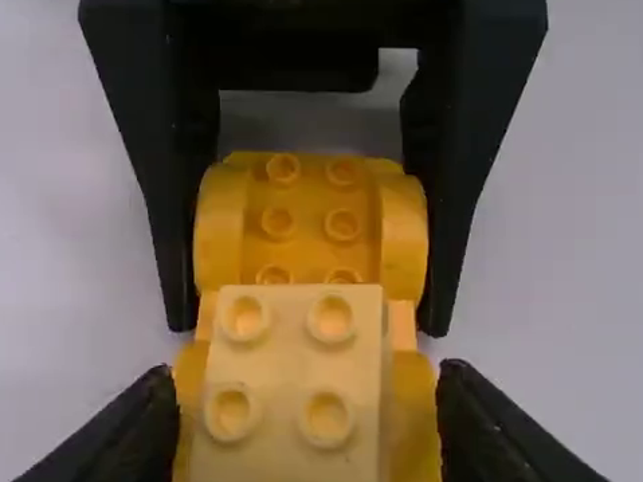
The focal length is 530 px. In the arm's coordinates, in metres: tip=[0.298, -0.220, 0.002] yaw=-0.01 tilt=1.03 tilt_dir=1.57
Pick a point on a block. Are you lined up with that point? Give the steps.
Block: at (290, 431)
Going straight down, the gripper lands at: (309, 391)
Offset right in the picture ≈ -0.003 m
Offset up in the picture ≈ -0.009 m
Picture right, in the arm's axes = (cos(yaw), sin(yaw)) = (cos(-0.01), sin(-0.01)) = (1.000, -0.010)
Picture up, in the arm's axes = (-sin(yaw), cos(yaw)) = (0.010, 1.000)
Move = offset right * picture right + offset up * picture up = -0.003 * (1.000, -0.010) + (-0.009) * (0.010, 1.000) = (-0.003, -0.009) m
Target = tip + move = (0.298, -0.220) + (-0.003, -0.009) = (0.295, -0.229) m
Distance to move = sqrt((-0.003)^2 + (-0.009)^2) = 0.009 m
Lined up (within 0.02 m)? 0.009 < 0.02, so yes
